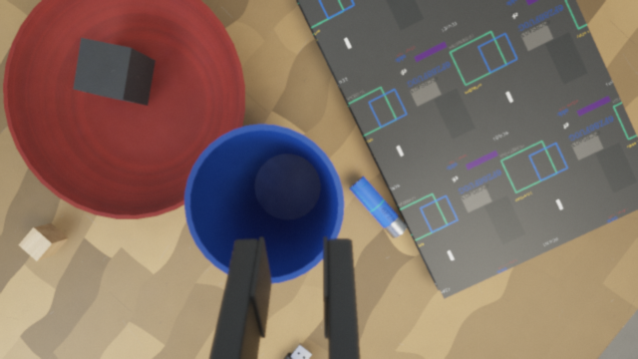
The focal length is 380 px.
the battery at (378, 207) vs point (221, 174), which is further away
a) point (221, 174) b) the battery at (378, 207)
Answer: b
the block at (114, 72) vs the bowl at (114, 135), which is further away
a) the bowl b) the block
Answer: a
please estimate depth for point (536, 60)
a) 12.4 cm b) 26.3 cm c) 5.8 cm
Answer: b
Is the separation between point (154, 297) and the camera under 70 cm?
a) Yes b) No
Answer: a
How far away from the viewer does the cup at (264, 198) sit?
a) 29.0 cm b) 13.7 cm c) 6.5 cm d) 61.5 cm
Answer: a
